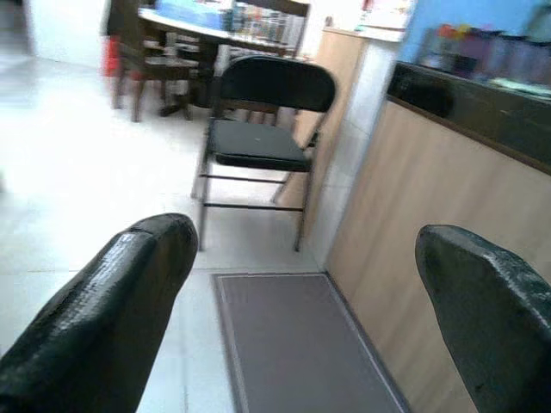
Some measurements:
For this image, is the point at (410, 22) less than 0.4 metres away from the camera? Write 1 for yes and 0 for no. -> 0
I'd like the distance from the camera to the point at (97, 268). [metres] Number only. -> 0.07
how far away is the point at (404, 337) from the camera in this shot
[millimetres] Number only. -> 978
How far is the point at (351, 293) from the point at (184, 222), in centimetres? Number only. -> 124
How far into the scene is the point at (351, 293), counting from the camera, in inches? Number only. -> 49
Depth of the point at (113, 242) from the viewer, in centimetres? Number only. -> 7
